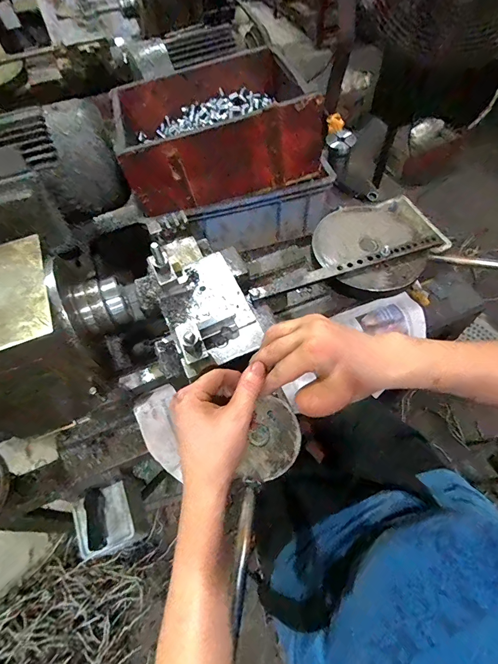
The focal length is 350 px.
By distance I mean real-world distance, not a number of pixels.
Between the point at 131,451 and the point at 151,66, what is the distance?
85.6cm

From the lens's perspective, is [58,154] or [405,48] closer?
[58,154]

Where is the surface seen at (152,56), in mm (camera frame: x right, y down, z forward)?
(-225, -638, 819)

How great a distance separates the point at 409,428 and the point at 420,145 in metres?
1.838

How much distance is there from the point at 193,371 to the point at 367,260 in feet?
1.123

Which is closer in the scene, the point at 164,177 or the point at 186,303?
the point at 186,303

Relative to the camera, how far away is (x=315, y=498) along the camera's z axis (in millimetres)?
602

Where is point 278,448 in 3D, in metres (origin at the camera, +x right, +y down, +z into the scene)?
(0.035, 0.137, 0.415)

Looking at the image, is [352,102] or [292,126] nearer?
[292,126]

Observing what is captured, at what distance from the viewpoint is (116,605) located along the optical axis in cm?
104.3

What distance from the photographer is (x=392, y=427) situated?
2.010ft

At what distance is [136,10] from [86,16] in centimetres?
14.1

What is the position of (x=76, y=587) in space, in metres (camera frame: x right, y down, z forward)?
(-0.499, 0.738, 1.020)

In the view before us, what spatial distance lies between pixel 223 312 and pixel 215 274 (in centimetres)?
6.8

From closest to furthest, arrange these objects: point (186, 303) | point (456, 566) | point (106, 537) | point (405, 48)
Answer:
point (456, 566) → point (186, 303) → point (106, 537) → point (405, 48)

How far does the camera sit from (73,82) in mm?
1033

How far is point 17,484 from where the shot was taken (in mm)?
573

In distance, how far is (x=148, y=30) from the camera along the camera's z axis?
1049 mm

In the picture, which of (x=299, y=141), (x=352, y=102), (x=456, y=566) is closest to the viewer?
(x=456, y=566)

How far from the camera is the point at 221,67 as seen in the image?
0.710 meters

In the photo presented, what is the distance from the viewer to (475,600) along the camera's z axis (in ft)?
0.768

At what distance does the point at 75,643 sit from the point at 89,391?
93.7cm

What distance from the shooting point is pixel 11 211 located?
0.549 meters
